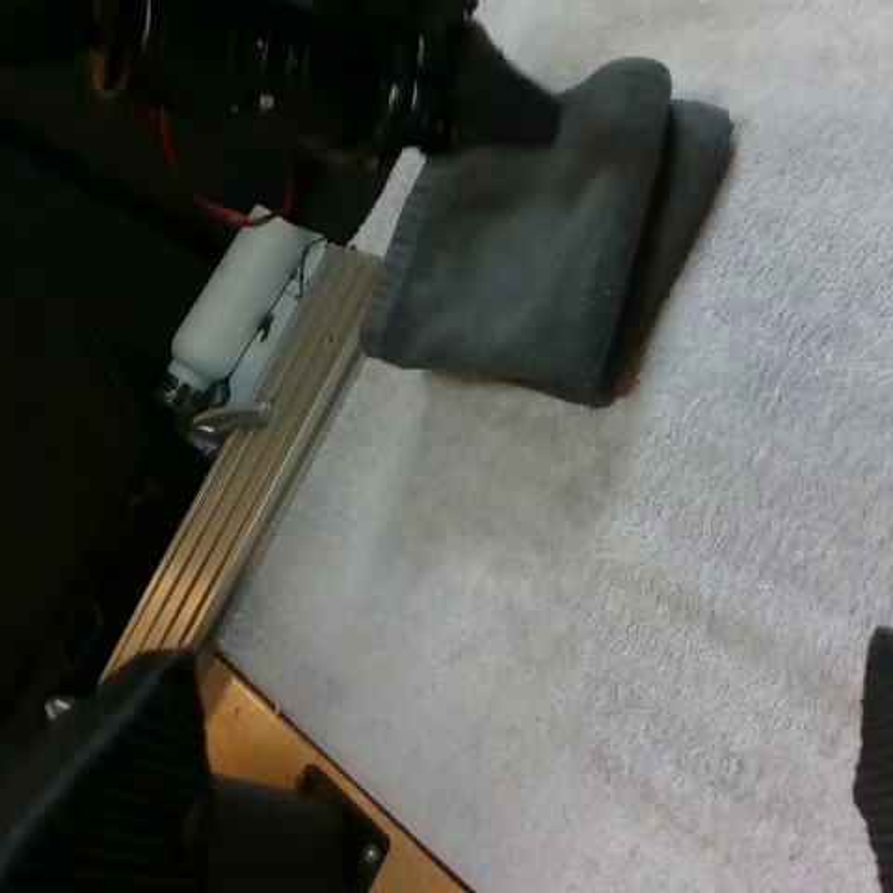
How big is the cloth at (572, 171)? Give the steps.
Real span: about 17.1 cm
Opposite edges: (478, 377), (623, 61)
Span in the image = sqrt((623 - 478)^2 + (377 - 61)^2) = 348 px
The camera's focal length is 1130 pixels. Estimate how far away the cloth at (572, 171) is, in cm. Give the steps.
Depth = focal length * real span / span in the image = 1130 * 17.1 / 348 = 55.5 cm
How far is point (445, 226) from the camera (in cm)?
59.9
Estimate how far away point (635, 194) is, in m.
0.542
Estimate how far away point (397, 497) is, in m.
0.622
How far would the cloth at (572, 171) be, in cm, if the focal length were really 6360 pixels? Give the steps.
Depth = focal length * real span / span in the image = 6360 * 17.1 / 348 = 312.5 cm
